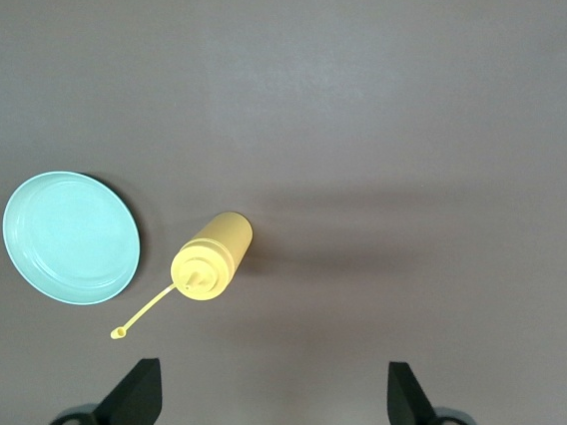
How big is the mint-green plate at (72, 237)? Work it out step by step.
Physical size ≈ 19.9 cm
Edge pixels: (20, 186), (123, 289)
Size in pixels = √((123 − 20)² + (289 − 186)²) = 146 px
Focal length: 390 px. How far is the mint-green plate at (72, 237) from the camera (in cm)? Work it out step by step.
Distance from the camera = focal length × physical size / size in pixels = 390 × 19.9 / 146 = 53.2 cm
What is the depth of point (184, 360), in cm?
61.8
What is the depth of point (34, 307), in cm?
60.5
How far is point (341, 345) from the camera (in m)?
0.597
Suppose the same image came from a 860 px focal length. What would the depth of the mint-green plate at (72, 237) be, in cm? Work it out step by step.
Distance from the camera = focal length × physical size / size in pixels = 860 × 19.9 / 146 = 117.2 cm
